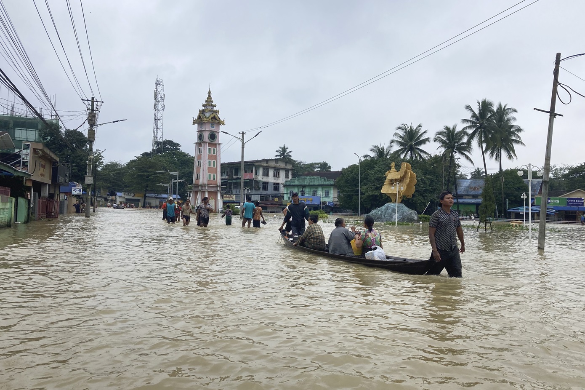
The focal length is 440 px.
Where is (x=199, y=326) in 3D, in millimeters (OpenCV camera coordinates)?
(-1132, 1604, 5328)

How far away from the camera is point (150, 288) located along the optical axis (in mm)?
7434

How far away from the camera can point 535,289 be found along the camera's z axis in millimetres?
8352

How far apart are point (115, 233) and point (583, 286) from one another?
1695cm

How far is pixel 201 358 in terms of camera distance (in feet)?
14.1

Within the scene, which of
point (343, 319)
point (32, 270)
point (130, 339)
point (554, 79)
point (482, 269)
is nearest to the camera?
point (130, 339)

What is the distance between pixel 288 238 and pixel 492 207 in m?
22.6

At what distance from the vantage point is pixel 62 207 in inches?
1633

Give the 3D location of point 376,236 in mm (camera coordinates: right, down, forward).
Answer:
(2140, 1041, 11078)

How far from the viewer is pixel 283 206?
252ft

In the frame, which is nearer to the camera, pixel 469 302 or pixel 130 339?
pixel 130 339

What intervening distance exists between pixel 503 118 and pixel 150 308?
49459mm

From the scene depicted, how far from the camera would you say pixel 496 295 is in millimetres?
7617

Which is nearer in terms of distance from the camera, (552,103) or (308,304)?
(308,304)

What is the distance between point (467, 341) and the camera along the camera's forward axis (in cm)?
498

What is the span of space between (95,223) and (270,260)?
1801cm

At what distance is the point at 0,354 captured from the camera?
4.20m

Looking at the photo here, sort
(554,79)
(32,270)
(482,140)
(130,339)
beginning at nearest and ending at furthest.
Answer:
(130,339)
(32,270)
(554,79)
(482,140)

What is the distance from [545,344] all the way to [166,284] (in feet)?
19.2

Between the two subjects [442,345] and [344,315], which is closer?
[442,345]

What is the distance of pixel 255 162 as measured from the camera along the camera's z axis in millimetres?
78688

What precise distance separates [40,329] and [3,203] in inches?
701

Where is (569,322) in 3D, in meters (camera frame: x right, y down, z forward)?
(3.72, 1.71, 5.86)
